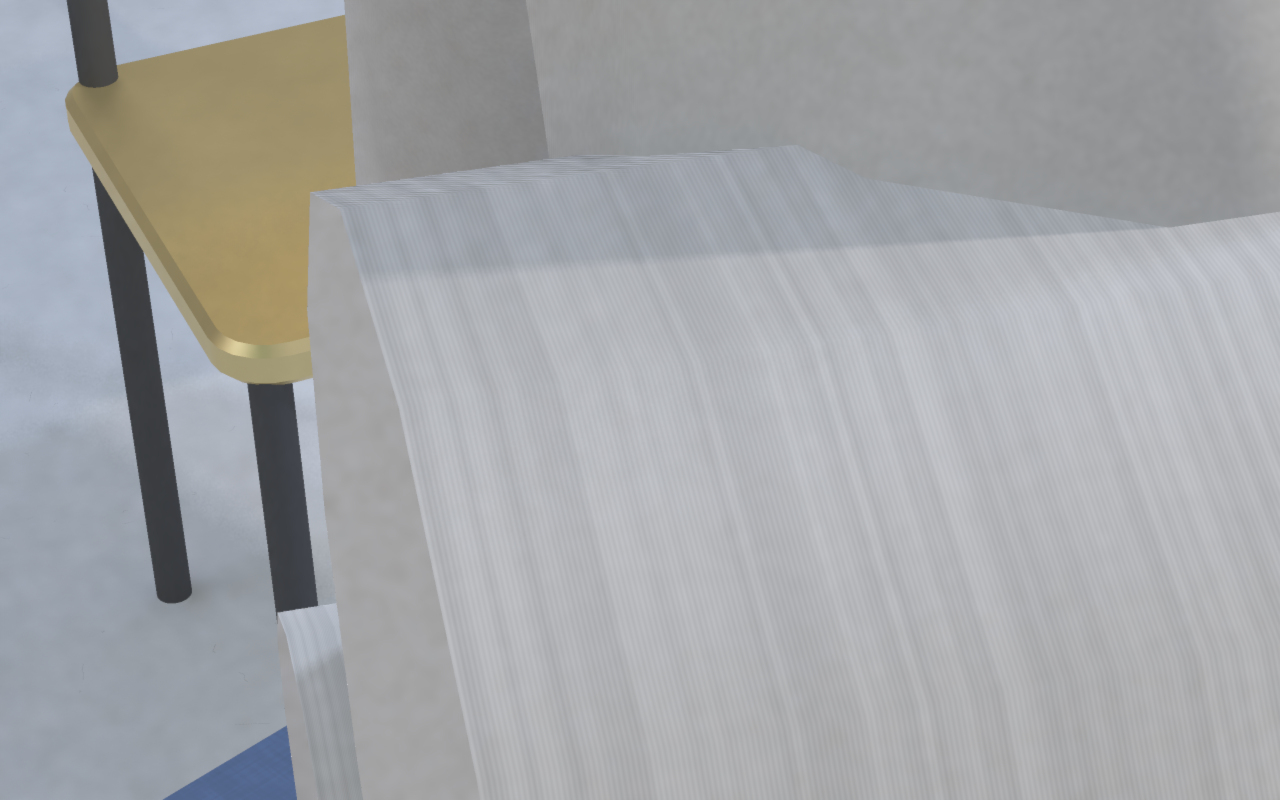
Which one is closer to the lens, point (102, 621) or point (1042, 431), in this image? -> point (1042, 431)
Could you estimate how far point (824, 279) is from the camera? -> 186 mm
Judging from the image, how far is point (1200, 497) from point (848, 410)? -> 21 mm
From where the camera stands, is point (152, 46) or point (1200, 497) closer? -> point (1200, 497)
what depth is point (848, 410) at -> 178 mm
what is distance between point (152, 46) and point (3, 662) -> 1039 mm
